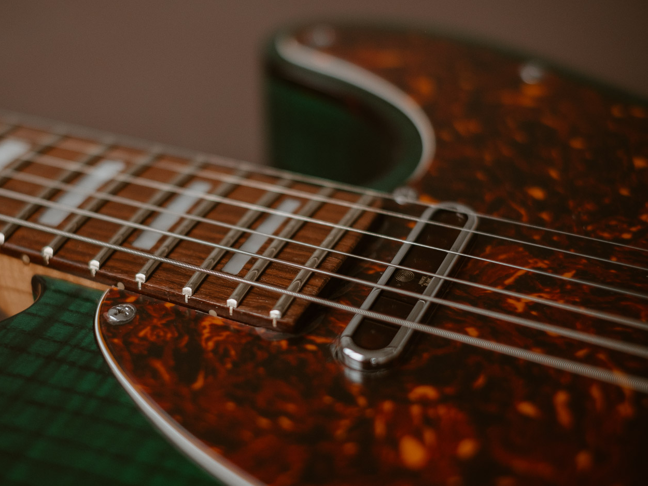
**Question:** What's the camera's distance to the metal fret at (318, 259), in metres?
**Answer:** Its depth is about 0.232 metres.

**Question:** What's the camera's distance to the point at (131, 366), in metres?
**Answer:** Its depth is about 0.210 metres.

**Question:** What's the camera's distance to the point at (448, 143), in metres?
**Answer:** Its depth is about 0.282 metres.

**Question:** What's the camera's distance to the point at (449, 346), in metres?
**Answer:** Its depth is about 0.209 metres.

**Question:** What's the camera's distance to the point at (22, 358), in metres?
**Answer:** Its depth is about 0.217 metres.

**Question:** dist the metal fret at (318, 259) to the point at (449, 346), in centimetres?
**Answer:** Somewhere around 4.5 centimetres.

